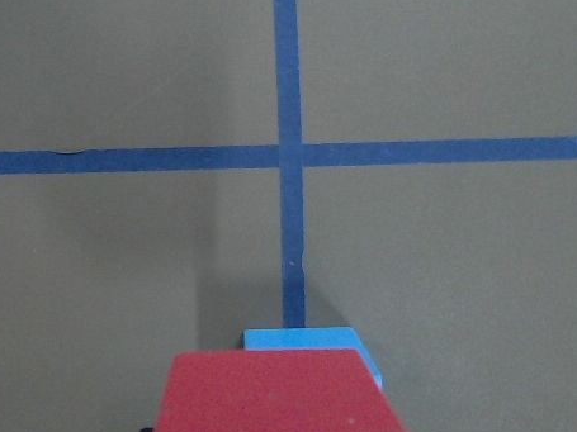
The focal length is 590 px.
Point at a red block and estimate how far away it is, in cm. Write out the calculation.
Position in the image: (313, 394)
Edges: (164, 394), (382, 394)
Apparent span = 382 − 164 = 218 px
Real span ≈ 5.2 cm
Distance = focal length × real span ÷ apparent span = 590 × 5.2 ÷ 218 = 14.1 cm
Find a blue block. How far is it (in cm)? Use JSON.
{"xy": [285, 338], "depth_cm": 25.1}
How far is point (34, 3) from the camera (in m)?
0.26
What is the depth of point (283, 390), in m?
0.14
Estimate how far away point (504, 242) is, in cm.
26.1
